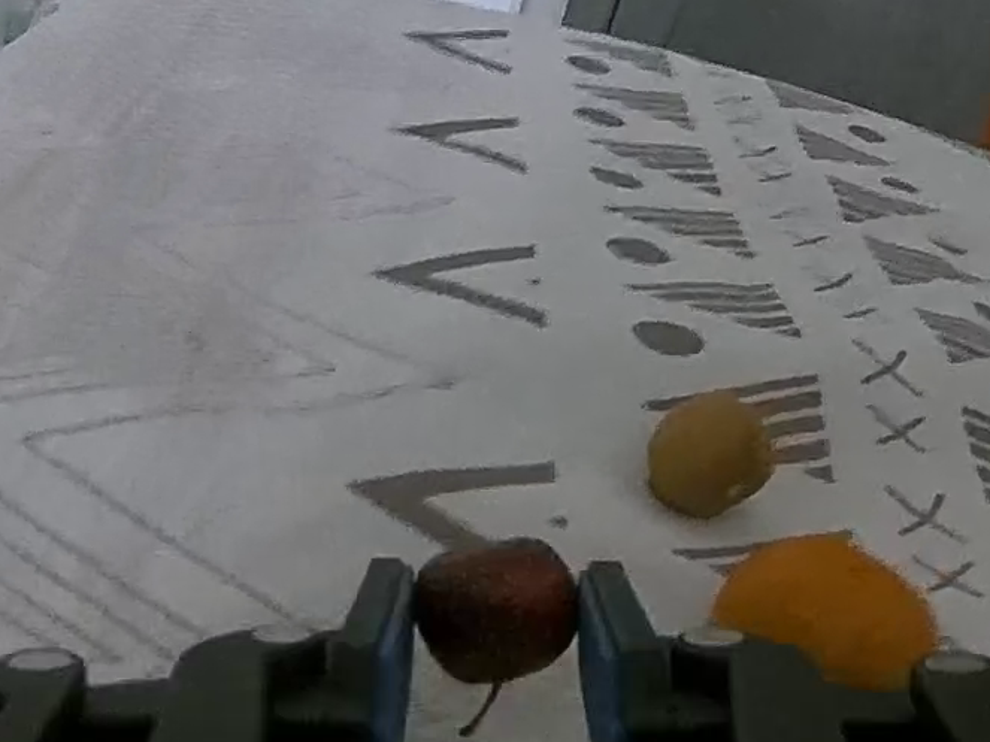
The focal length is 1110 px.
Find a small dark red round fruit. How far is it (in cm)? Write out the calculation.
Position in the image: (493, 611)
Edges: (485, 546), (509, 682)
Size in pixels = √((509 - 485)² + (682 - 546)²) = 138 px
Actual size ≈ 1.8 cm
Distance from the camera = focal length · actual size / size in pixels = 1110 · 1.8 / 138 = 14.5 cm
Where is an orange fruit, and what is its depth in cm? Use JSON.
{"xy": [825, 597], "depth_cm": 18.1}
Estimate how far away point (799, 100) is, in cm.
47.5
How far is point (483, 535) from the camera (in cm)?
21.3
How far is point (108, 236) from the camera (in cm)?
26.5
